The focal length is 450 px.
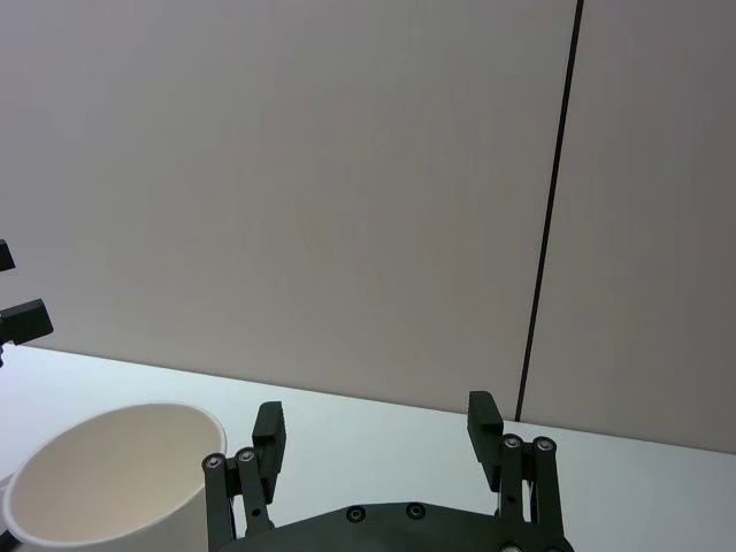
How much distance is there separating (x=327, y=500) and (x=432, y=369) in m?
0.146

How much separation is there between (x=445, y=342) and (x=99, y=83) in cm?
38.4

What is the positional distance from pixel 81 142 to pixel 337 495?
393mm

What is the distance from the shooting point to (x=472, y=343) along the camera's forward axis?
1.298 feet

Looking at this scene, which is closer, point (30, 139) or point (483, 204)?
point (483, 204)

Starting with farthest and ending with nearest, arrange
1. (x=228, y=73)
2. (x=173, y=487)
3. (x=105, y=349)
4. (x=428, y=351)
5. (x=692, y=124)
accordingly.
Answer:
1. (x=105, y=349)
2. (x=428, y=351)
3. (x=228, y=73)
4. (x=692, y=124)
5. (x=173, y=487)

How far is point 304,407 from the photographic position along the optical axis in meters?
0.421

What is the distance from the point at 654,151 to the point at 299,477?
13.74 inches

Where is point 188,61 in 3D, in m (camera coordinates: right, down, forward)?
(-0.147, -0.178, 0.371)

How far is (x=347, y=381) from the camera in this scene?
44.3 centimetres

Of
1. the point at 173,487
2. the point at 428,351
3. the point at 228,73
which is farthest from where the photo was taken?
the point at 428,351

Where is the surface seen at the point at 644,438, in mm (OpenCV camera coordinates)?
(240, 140, 387)

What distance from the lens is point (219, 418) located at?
0.408m

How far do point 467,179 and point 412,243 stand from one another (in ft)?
0.223

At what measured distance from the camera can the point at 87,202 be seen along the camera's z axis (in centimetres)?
44.9

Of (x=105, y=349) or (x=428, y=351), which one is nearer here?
(x=428, y=351)

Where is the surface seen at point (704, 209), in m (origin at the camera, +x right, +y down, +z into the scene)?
(0.234, -0.046, 0.310)

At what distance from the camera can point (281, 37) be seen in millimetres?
345

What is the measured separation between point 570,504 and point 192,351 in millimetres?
378

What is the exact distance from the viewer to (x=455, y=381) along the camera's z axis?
0.413m

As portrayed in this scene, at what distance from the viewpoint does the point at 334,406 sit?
1.387 feet

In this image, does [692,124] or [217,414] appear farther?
[217,414]

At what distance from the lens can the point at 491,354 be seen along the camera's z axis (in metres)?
0.394
